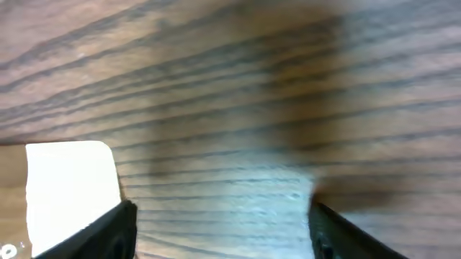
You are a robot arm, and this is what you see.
The left/right gap between the gripper fingers and the tan PanTree pouch at (15, 242) measures four inches left.
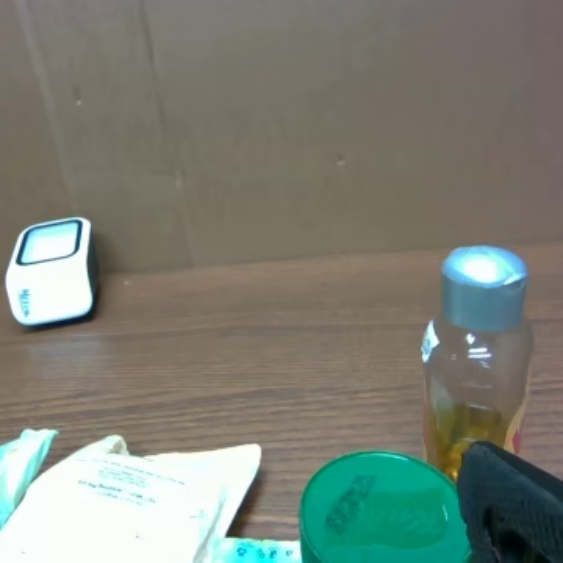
The left/right gap between the gripper fingers and the packet at (118, 507) measures two inches left.
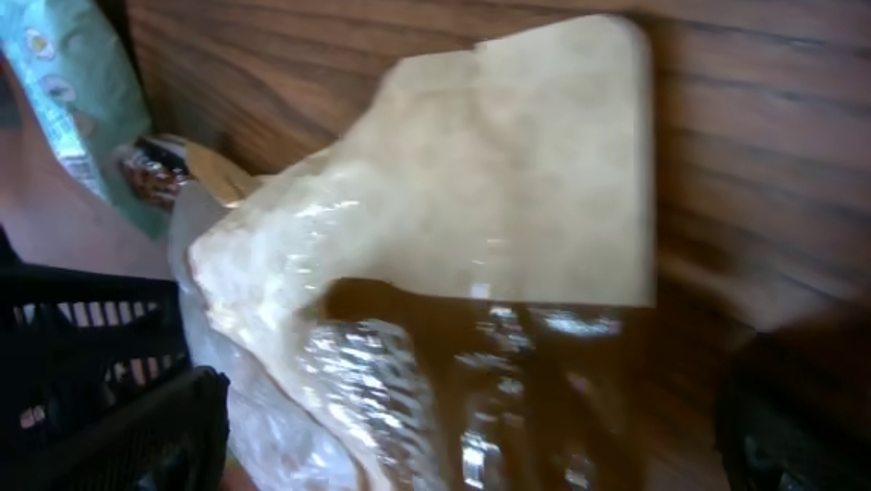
The left/right gap between the gripper fingers and the teal packet at (63, 46) measures seven inches left.
